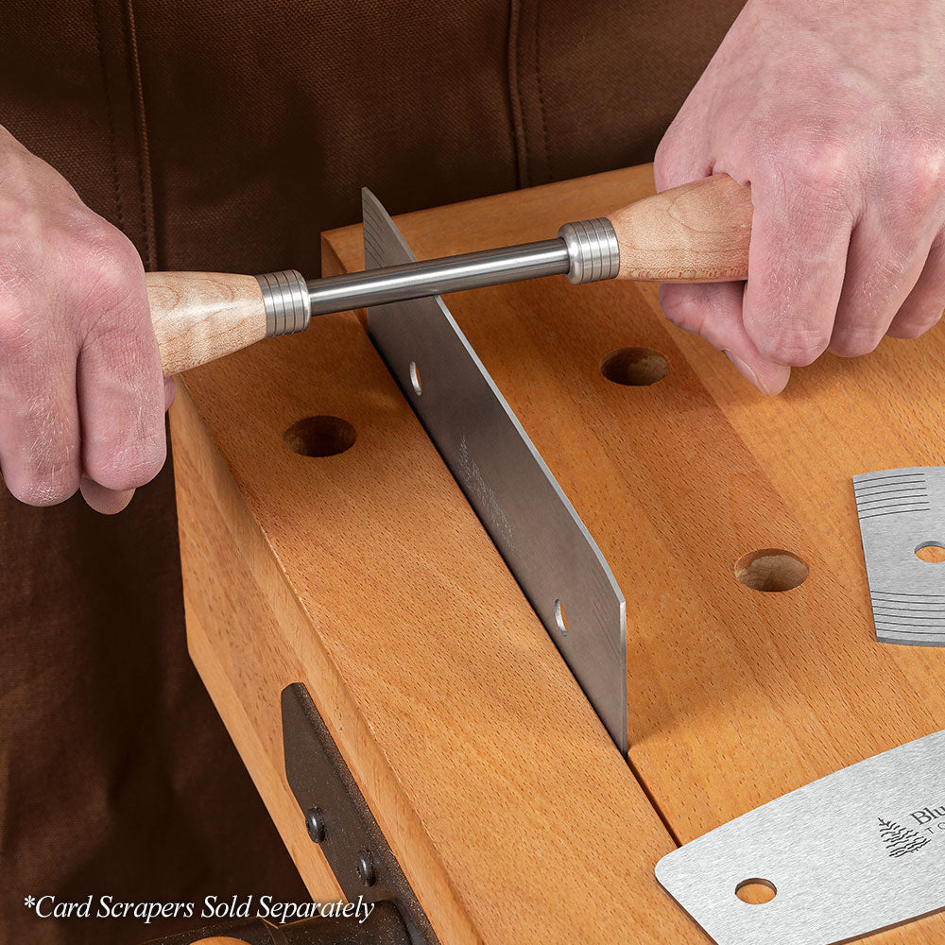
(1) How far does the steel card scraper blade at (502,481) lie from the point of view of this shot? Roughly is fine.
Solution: 684 millimeters.
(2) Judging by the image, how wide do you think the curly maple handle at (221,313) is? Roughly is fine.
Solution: 28 millimeters.
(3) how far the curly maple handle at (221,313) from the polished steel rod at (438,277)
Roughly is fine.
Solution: 79 millimeters.
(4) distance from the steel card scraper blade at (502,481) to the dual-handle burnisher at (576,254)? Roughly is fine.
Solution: 89 millimeters.
